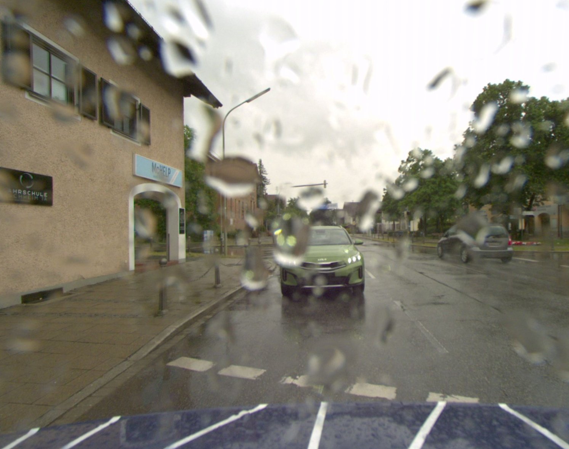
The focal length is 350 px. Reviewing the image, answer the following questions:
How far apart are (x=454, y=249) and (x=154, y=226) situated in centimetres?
3185

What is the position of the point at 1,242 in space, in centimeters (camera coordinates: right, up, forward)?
(-489, -32, 680)

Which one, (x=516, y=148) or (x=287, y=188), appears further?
(x=287, y=188)

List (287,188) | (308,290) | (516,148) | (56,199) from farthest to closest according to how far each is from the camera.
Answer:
(287,188), (516,148), (56,199), (308,290)

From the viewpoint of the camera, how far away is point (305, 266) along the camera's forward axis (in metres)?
6.81

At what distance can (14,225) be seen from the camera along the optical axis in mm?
7052

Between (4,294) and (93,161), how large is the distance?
11.9ft

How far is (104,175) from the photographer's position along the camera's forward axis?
31.1ft

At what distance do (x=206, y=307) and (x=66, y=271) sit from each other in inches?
136

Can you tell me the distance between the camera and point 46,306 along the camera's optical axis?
24.7 ft

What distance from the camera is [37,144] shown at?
754 cm

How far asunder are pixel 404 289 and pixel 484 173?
21607 mm

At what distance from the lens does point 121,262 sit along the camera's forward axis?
1009 centimetres

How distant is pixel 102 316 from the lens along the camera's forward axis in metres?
6.49

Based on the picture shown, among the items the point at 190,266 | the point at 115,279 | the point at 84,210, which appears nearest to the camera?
the point at 84,210

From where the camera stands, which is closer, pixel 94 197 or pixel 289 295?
pixel 289 295

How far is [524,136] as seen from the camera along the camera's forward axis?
23.9 meters

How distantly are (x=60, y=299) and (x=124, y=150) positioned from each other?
428 cm

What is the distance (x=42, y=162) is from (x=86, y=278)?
2.77 meters

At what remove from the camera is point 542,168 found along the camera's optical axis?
2385cm

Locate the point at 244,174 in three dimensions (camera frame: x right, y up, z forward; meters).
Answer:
(-6.59, 9.04, 64.43)

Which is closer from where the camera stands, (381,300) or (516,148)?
(381,300)

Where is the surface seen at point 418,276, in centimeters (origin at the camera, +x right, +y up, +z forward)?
(428, -162, 1040)
